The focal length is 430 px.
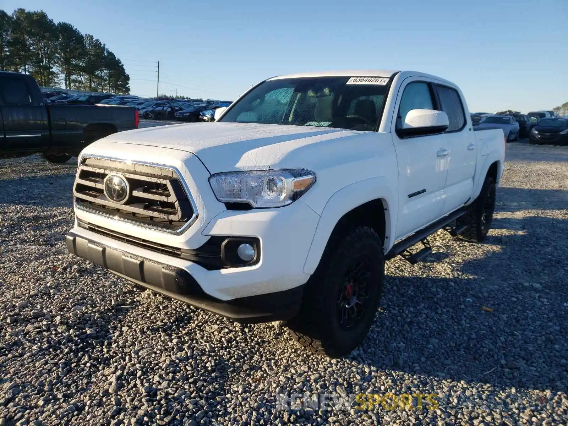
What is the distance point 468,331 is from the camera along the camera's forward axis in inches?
128

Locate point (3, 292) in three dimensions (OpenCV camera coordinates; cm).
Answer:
(-227, 64, 351)

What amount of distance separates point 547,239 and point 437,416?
4358 mm

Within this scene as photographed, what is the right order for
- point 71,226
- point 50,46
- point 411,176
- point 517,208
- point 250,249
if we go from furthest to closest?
point 50,46 → point 517,208 → point 71,226 → point 411,176 → point 250,249

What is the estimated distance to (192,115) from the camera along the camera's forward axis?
30844 millimetres

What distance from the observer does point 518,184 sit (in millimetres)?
10406

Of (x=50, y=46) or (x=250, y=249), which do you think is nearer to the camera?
(x=250, y=249)

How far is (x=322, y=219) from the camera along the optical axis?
7.63 feet

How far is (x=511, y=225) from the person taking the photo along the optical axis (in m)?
6.43

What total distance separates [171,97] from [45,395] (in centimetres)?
8269

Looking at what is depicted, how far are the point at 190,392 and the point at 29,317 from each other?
1.51 meters

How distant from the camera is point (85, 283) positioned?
375cm

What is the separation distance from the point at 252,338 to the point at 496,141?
4.35 meters

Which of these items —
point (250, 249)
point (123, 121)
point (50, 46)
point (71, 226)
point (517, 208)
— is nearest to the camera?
point (250, 249)

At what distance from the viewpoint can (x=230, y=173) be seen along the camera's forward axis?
2275 millimetres

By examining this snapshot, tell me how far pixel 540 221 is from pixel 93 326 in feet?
21.0

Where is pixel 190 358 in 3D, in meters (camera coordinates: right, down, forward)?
(-0.59, 0.92, 2.75)

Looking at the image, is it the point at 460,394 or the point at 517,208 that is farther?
the point at 517,208

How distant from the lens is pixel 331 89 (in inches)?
145

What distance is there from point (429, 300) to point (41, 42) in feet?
214

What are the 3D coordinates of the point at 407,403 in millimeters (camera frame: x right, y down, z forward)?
(685, 1063, 2418)

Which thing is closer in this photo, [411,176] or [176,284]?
[176,284]

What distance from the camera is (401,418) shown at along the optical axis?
230cm
